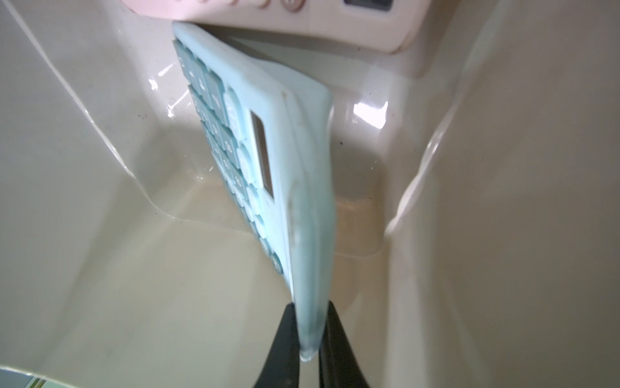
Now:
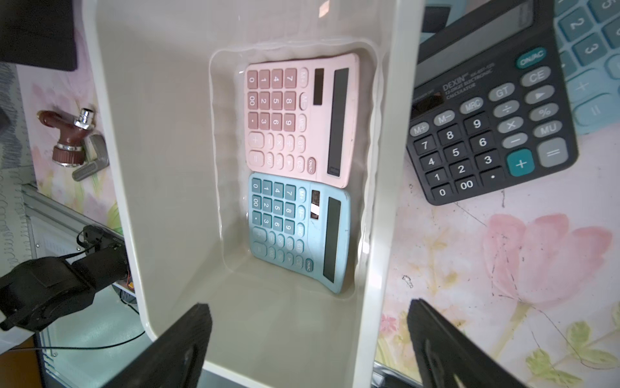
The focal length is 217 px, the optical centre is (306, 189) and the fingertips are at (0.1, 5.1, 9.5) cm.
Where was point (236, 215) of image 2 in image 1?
[152, 124]
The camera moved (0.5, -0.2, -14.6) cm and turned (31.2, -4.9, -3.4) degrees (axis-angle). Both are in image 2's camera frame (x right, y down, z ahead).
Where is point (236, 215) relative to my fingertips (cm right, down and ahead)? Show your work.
Same point in image 1: (152, 124)
Lens distortion: small
With the camera's turn undone = (152, 124) rotated by (-31.2, 4.9, 3.4) degrees = (181, 237)
Parallax in x = 181 − 236 = -55 px
Pixels from centre = 181 − 306 = -125 px
Depth = (focal length × move right − pixels from centre × move ahead) / parallax = (217 × 0.5 − (-125) × (-14.6)) / (-55) = (108.5 − 1825) / (-55) = -1716.5 / (-55) = 31.2 cm
Right of the camera ≈ -10.0 cm
Down from the camera ≈ 3.4 cm
Offset = (right, down, depth) − fingertips = (-10.0, 3.4, 31.2) − (0.1, 5.1, 9.5) = (-10.1, -1.7, 21.7) cm
Between the fingers? no
